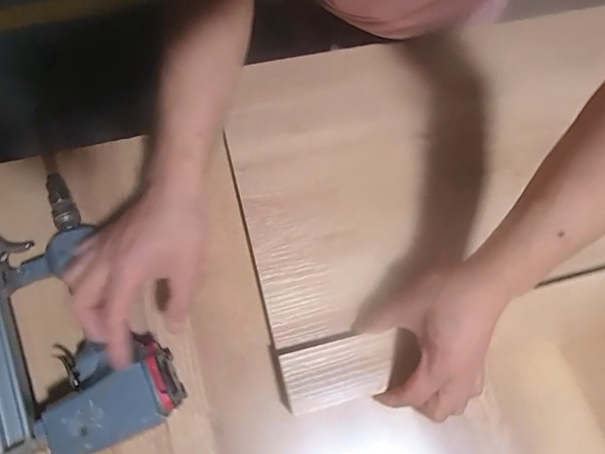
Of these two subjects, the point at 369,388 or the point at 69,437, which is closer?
the point at 69,437

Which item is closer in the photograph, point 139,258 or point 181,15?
point 139,258

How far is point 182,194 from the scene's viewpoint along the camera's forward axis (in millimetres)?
331

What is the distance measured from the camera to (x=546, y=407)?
449 mm

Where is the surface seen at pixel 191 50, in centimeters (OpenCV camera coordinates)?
(-9.8, -15.6, 34.4)

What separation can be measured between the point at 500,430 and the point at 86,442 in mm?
379

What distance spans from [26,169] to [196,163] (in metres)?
0.250

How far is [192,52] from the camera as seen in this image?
1.130ft

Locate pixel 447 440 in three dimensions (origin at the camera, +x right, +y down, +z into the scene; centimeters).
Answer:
(13.5, 20.1, 42.0)

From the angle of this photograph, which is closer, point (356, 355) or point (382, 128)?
point (356, 355)

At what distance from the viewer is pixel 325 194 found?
0.464 meters

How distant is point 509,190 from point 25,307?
0.547 m

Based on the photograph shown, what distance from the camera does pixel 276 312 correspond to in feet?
1.382

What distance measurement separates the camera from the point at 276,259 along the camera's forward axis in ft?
1.436

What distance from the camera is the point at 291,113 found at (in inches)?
19.27

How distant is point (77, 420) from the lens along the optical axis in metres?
0.322

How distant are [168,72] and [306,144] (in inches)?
7.41

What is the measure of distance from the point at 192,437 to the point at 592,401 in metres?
0.396

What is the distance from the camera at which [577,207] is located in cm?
32.2

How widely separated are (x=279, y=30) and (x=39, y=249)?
0.451 m

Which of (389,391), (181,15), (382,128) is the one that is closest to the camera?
(181,15)

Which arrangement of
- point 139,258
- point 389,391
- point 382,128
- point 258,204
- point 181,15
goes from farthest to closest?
point 382,128, point 258,204, point 389,391, point 181,15, point 139,258

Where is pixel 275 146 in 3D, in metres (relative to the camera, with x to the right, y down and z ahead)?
(-0.033, -0.095, 0.474)
